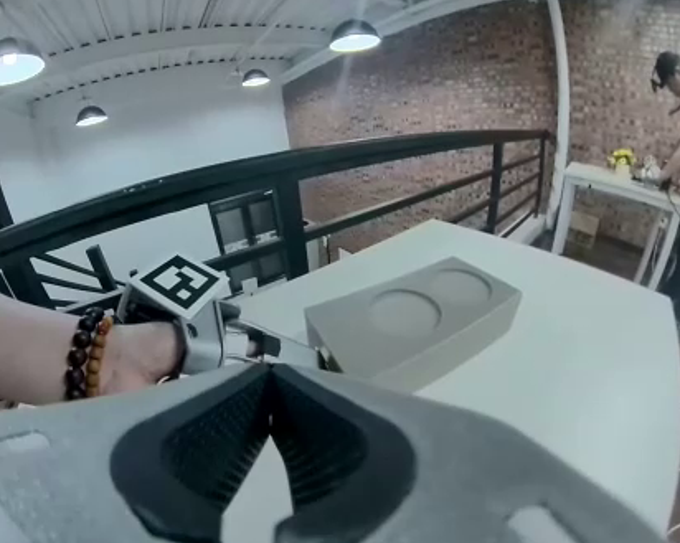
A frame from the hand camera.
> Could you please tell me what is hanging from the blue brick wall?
The brick wall is actually reddish-brown rather than blue, and nothing is plainly seen hanging from it.
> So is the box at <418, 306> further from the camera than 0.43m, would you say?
No
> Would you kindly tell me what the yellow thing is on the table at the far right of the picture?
Yellow flowers
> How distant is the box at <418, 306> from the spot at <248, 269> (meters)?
4.94m
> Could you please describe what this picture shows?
A gripper's dark ridged jaws are in the foreground by a white table holding a grey block with two round recesses, while a hand wearing beaded bracelets holds a device with a black-and-white square marker, in a room with railings and hanging lamps.
